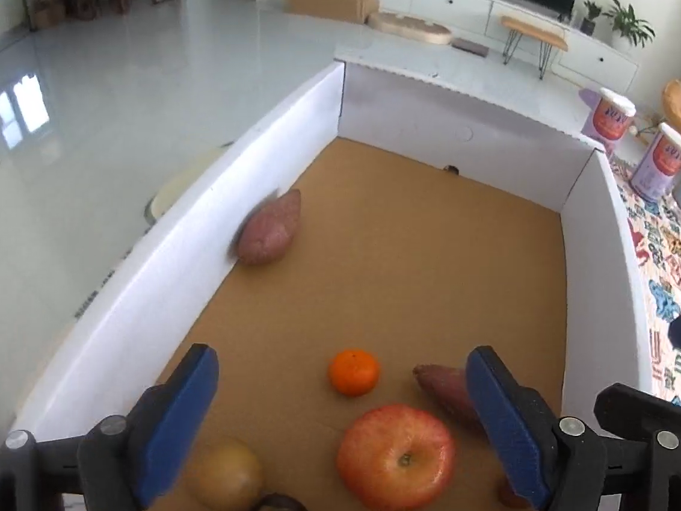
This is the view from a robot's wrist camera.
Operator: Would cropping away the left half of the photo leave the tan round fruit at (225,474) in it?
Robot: no
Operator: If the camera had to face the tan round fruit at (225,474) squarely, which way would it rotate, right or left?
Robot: left
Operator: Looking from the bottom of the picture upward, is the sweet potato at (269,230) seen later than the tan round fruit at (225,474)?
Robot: yes
